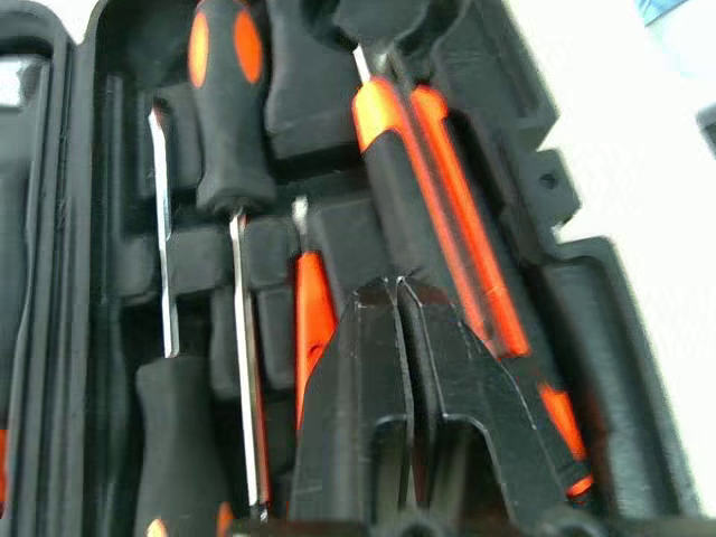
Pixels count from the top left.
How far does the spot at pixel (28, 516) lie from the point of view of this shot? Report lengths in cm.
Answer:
The depth is 10.4 cm.
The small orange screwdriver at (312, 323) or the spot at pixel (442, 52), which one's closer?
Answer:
It's the small orange screwdriver at (312, 323).
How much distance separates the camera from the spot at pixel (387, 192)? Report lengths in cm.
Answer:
Somewhere near 11.7 cm.
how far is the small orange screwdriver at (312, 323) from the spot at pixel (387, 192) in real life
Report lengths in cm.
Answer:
It comes to 4.0 cm.
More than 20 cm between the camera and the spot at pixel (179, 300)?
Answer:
Nope.
